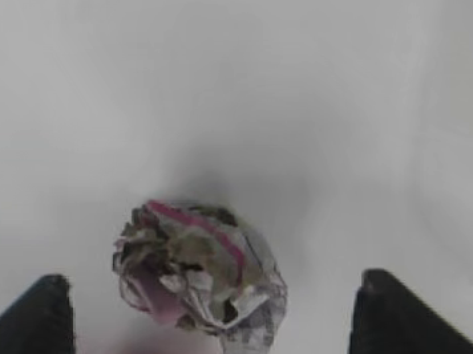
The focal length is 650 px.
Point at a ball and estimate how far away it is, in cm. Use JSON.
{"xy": [202, 280], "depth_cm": 15.4}
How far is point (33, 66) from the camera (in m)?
0.172
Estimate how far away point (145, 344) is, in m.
0.184
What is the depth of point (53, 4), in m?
0.171
